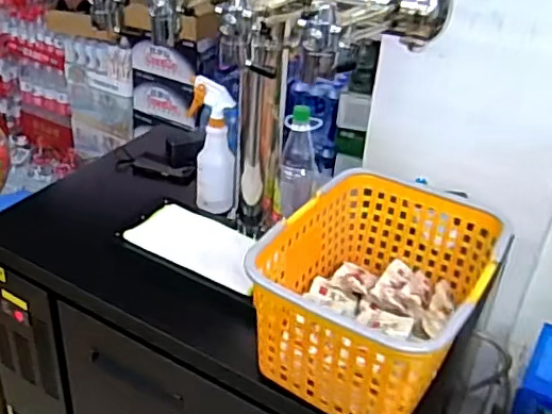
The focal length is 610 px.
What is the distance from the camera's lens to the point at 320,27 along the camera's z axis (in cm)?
79.3

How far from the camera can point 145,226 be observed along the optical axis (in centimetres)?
118.0

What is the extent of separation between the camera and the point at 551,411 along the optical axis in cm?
116.0

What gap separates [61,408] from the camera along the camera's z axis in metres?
1.299

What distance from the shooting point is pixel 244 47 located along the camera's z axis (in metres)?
0.879

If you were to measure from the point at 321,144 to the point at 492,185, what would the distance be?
837mm

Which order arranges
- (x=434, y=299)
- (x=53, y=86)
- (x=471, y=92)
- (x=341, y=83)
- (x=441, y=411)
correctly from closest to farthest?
(x=434, y=299) < (x=471, y=92) < (x=441, y=411) < (x=341, y=83) < (x=53, y=86)

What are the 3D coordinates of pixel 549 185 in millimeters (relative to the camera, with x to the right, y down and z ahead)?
(529, -44, 1262)

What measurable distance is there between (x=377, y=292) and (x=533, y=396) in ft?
1.462

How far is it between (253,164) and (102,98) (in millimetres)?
1534

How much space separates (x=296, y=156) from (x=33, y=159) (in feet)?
6.409

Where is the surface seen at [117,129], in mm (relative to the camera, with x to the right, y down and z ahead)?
(-678, -333, 2554)

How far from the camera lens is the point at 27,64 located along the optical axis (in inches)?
104.41

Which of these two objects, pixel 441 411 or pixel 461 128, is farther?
pixel 441 411

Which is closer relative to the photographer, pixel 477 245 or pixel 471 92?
pixel 477 245

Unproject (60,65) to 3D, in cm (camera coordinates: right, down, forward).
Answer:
(-94.0, -61.7, 256.4)

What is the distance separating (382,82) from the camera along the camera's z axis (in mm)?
1354

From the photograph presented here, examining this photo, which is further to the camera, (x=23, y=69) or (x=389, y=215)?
(x=23, y=69)

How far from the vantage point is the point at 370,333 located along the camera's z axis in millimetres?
776

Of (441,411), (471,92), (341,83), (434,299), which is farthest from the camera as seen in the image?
(341,83)

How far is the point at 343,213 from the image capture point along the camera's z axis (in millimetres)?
1082

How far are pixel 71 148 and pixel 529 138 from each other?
205.1 cm

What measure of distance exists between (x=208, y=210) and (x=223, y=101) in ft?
0.754
